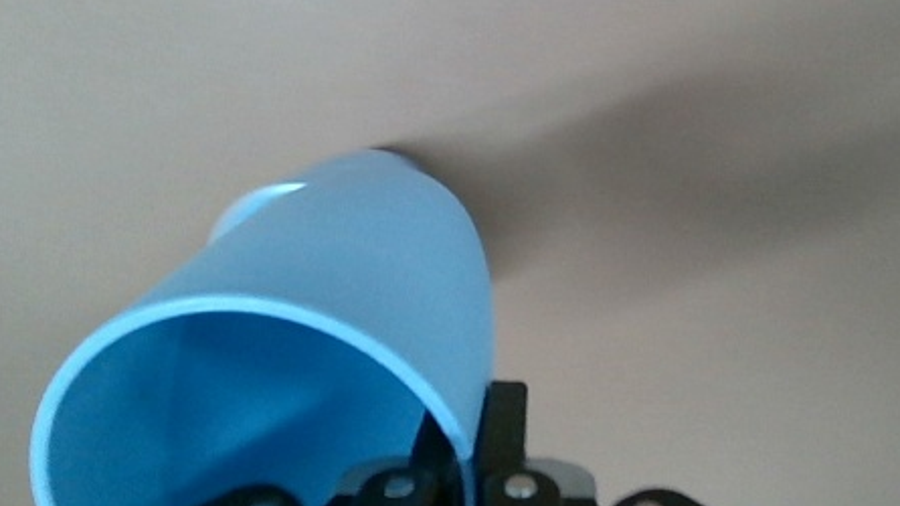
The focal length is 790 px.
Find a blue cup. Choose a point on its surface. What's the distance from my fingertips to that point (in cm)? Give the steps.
Where the fingertips would meet: pixel (483, 429), depth ≈ 16.4 cm
Blue cup: pixel (284, 363), depth ≈ 19.2 cm
Forward = object depth − fingertip depth = 19.2 − 16.4 = 2.8 cm
Right of the fingertips ≈ -5.1 cm
Down from the fingertips ≈ -0.6 cm
Distance = √(forward² + right² + down²) = √(2.8² + (-5.1)² + (-0.6)²) = 5.8 cm
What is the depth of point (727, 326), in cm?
41.3
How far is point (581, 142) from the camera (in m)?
0.396
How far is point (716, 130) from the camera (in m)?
0.388
